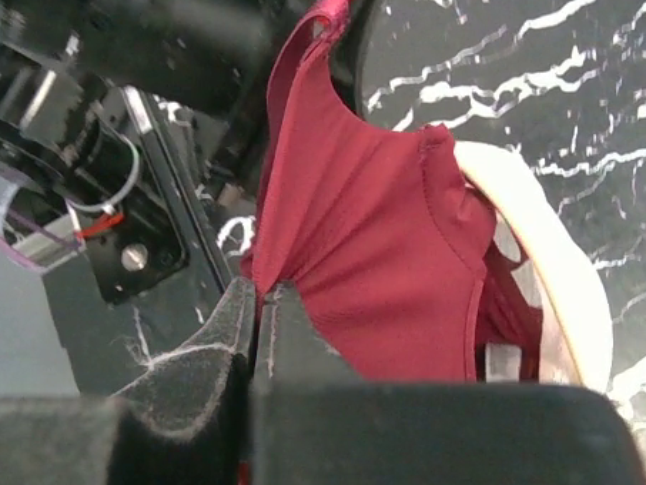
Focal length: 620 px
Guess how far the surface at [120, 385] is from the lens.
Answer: 413 millimeters
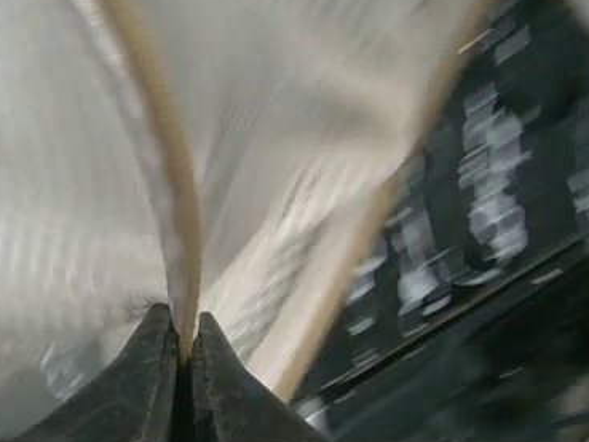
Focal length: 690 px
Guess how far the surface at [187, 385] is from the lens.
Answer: 101 millimeters
